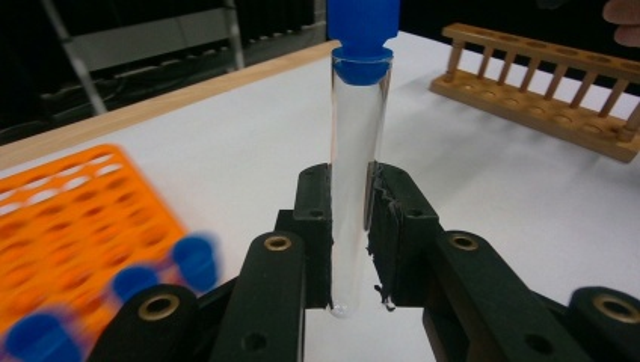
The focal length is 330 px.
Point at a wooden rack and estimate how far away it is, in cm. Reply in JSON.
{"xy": [606, 133], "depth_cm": 36.0}
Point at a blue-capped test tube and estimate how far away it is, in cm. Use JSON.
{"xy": [363, 18], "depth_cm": 6.1}
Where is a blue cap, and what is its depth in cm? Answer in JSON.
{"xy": [38, 343], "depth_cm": 8.6}
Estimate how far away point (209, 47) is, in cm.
217.2
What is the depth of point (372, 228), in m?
0.093
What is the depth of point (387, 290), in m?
0.084
